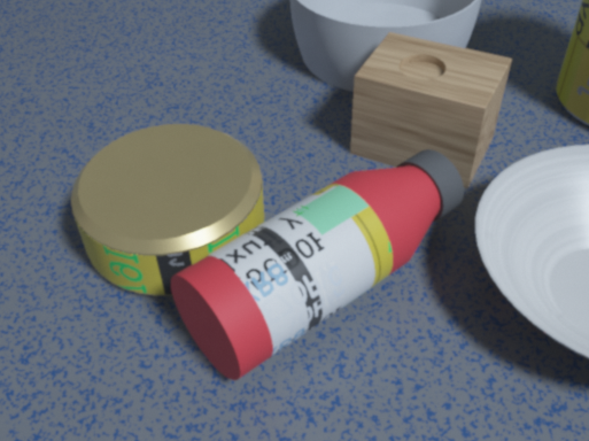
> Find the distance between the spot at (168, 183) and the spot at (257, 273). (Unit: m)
0.075 meters.
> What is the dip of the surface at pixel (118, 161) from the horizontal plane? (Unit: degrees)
0 degrees.
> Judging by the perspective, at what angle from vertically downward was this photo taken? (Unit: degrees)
45 degrees.
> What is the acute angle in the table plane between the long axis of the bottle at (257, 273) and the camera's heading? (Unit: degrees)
51 degrees.
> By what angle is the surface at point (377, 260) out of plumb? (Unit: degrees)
18 degrees.
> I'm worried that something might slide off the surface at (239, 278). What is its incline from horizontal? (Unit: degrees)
13 degrees.
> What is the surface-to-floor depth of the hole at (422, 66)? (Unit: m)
0.004 meters.
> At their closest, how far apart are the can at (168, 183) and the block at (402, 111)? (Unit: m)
0.060 meters.
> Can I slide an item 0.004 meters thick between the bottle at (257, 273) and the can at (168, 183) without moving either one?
Yep.
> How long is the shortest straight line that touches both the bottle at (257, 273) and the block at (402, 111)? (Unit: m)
0.020 meters.
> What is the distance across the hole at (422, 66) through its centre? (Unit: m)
0.022 meters.
